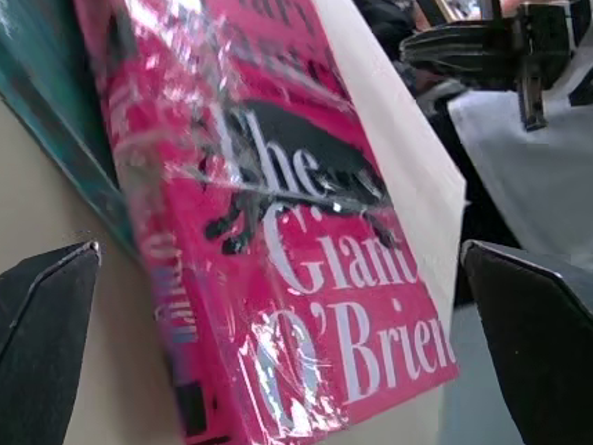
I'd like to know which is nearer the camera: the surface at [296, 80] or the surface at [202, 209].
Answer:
The surface at [202, 209].
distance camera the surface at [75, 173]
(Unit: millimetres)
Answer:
193 mm.
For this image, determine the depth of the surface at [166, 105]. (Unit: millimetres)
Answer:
200 mm.
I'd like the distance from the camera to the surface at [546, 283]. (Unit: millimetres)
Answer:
82 mm.
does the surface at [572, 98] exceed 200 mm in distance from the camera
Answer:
Yes.
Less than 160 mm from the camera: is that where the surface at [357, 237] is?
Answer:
No.
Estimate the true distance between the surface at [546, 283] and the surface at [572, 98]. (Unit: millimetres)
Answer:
380 mm.
